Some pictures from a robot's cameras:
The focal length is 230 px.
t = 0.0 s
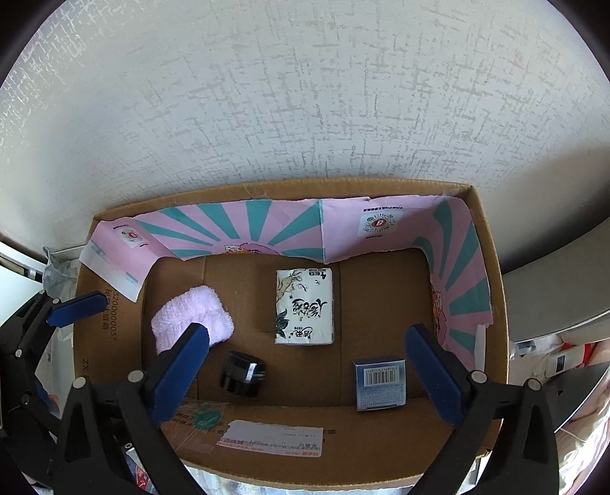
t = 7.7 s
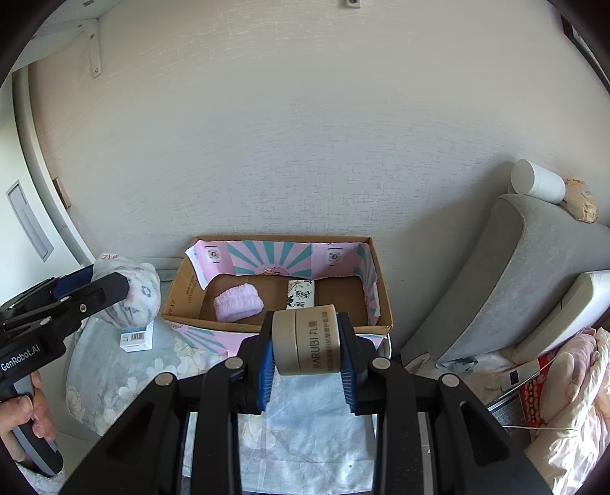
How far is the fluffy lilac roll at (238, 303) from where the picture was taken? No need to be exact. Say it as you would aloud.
thirty-seven centimetres
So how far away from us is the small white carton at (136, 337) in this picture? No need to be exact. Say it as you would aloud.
thirty-three centimetres
